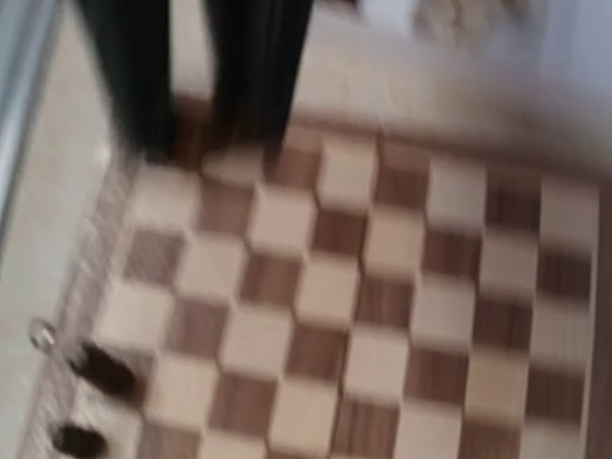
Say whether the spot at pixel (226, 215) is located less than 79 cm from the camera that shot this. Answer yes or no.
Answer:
Yes
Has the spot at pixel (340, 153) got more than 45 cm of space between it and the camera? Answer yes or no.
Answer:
No
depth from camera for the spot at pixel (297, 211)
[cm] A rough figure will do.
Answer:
35
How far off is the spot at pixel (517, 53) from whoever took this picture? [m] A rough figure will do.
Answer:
0.41
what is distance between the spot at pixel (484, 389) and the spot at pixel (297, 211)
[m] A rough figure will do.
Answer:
0.13
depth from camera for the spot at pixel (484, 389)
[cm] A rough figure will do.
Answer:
32
